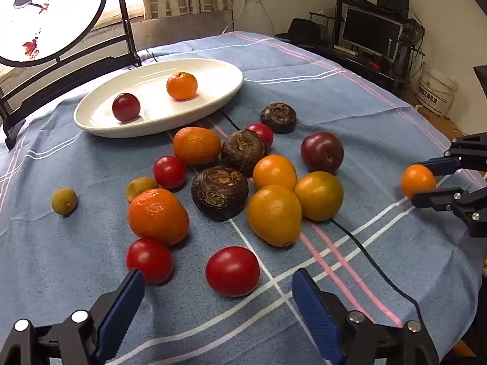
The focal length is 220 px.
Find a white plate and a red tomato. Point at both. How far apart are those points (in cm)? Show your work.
White plate: at (219, 78), depth ~ 31.4 cm
Red tomato: at (231, 272), depth ~ 12.0 cm
Offset in the image plane ~ 25.0 cm
Depth offset = 31.4 - 12.0 = 19.4 cm
Distance = sqrt(offset in the image plane**2 + depth offset**2) = sqrt(25.0**2 + 19.4**2) = 31.6 cm
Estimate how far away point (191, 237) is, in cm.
16.2
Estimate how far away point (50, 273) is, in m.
0.145
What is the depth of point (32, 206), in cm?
19.0
